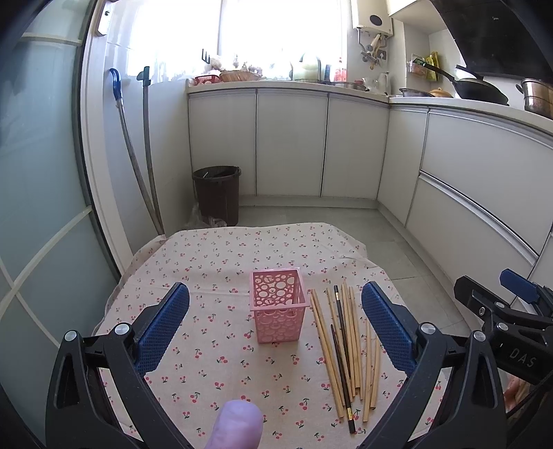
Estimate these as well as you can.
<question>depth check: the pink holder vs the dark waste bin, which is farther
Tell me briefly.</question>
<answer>The dark waste bin, it's more distant.</answer>
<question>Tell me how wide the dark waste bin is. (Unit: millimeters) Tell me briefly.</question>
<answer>Looks like 220 mm.</answer>
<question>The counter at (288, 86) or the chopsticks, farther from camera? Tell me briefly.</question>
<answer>The farther one is the counter.</answer>
